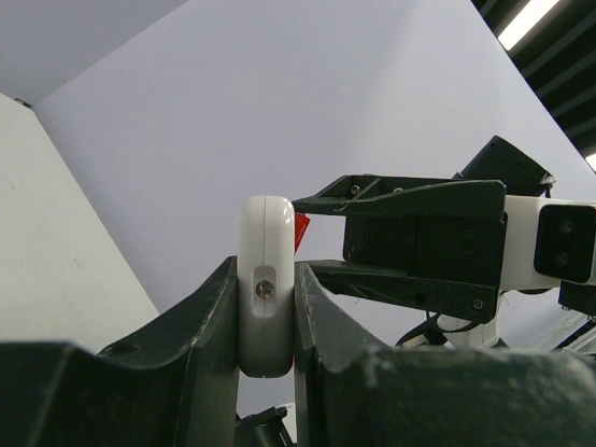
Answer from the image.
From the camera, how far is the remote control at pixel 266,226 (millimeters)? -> 117 millimeters.
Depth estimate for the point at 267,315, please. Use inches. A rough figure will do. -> 4 inches.
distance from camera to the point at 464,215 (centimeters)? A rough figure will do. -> 24 centimeters.
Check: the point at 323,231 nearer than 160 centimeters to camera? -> Yes.
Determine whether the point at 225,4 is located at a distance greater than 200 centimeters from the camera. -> No.
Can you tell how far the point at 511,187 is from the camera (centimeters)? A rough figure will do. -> 31 centimeters.
